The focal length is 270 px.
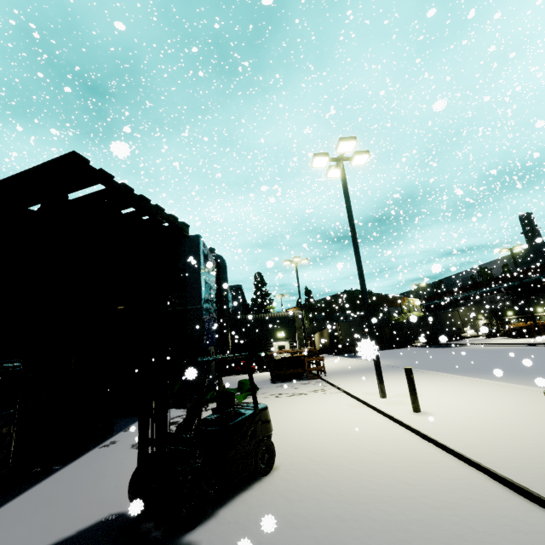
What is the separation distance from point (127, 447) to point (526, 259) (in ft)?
155

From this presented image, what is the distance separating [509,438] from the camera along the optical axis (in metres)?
5.30

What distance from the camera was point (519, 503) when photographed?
3646mm

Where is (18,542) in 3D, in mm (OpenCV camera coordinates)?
(-3620, 3838, 3881)

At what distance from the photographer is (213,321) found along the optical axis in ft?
75.7

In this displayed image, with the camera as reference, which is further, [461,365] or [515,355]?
[515,355]

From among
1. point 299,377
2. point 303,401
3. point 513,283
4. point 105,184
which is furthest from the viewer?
point 513,283

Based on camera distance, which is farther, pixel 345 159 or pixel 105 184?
pixel 345 159

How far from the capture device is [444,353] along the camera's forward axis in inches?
995

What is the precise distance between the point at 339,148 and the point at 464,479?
10819mm

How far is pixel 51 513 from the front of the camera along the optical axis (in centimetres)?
453

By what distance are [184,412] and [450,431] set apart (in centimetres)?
936

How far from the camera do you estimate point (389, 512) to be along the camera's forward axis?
373 cm

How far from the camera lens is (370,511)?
3783 mm

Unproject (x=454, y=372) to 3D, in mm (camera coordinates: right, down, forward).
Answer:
(9924, 5462, 14875)

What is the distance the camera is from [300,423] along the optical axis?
809cm

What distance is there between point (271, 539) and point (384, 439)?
3.86 m

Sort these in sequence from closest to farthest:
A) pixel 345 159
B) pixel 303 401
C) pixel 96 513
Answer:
1. pixel 96 513
2. pixel 303 401
3. pixel 345 159

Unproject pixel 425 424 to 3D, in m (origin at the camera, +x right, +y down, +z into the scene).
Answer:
(3.67, 3.65, 6.55)

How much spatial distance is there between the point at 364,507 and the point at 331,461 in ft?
5.24

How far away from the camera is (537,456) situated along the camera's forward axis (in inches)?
179

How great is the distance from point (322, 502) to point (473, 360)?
65.2 feet

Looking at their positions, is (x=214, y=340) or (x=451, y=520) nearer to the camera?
(x=451, y=520)
